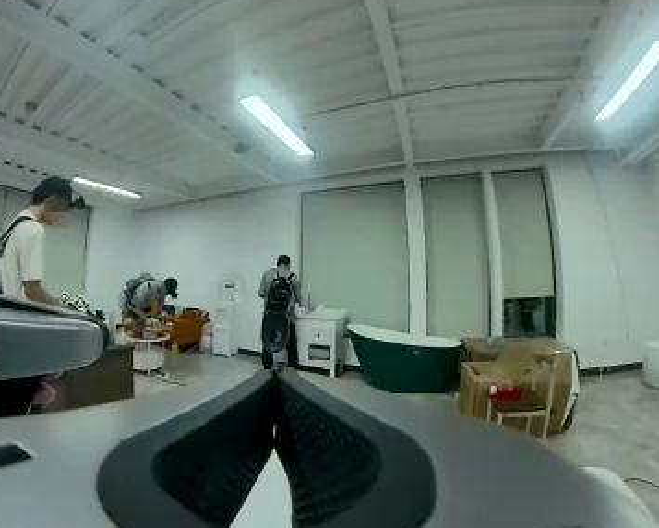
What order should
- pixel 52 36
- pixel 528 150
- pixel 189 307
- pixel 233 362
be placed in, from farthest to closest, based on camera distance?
pixel 189 307 → pixel 233 362 → pixel 528 150 → pixel 52 36

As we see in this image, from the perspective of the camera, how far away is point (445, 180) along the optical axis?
11.578ft

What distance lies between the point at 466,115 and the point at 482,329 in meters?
2.498

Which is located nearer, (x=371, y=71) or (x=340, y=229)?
(x=371, y=71)

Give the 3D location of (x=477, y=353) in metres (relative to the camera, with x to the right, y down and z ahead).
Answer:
(1.447, 0.880, 2.611)

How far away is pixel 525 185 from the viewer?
10.467ft

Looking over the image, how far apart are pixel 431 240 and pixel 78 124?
455.5 cm

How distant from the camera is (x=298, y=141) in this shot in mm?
2540

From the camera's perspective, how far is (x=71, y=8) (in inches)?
34.07

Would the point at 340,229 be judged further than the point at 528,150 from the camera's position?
Yes

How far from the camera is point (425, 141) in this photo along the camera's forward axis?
3243 mm

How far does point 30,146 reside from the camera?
234.3cm

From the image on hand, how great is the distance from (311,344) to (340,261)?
1223 millimetres

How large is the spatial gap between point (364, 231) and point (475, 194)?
1.533m

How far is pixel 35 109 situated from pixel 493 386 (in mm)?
4875

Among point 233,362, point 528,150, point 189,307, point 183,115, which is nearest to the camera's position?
point 183,115

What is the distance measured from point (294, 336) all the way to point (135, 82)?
3.194m

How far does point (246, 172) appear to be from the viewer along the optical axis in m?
4.117

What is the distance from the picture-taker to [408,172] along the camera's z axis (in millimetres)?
3608

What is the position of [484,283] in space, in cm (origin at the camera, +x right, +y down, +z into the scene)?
(193.6, 26.4, 336.8)

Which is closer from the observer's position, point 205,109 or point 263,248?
point 205,109

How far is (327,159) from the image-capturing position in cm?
373.5

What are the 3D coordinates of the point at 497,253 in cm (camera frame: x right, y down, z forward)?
(204.6, -9.1, 323.5)
